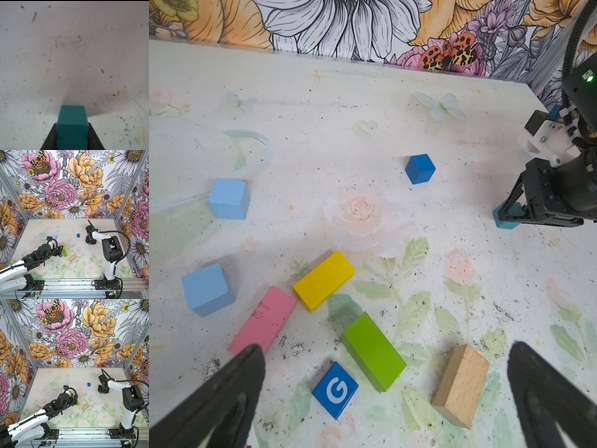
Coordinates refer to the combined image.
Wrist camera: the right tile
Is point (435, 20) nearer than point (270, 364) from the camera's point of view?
No

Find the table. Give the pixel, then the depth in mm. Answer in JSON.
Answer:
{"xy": [426, 97], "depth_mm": 510}

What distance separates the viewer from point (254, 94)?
397 mm

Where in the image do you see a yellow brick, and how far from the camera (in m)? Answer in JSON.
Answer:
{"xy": [323, 280], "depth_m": 0.272}

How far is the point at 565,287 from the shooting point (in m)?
0.36

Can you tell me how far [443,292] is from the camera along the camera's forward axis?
313 mm

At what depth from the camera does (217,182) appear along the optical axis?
0.28 metres

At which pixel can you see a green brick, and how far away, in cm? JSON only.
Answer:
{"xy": [373, 351], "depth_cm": 23.8}

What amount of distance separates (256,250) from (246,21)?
0.40 metres

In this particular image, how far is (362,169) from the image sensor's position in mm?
376

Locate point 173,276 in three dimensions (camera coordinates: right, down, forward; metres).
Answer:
(-0.191, 0.047, 0.257)

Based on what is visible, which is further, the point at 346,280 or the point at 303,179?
the point at 303,179

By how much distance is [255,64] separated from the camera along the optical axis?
1.412ft

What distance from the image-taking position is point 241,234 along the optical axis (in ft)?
0.95

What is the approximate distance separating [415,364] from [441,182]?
0.821 feet

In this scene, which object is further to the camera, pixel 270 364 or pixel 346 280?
pixel 346 280

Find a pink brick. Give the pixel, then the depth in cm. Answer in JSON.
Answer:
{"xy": [264, 320], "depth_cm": 24.3}

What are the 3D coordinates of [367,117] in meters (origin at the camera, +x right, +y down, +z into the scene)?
(-0.009, -0.174, 0.435)

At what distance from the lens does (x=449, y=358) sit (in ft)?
0.91

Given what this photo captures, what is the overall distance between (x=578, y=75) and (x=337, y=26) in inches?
17.09

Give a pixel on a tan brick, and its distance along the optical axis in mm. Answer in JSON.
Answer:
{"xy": [461, 384], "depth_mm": 241}

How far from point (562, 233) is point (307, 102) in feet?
1.57
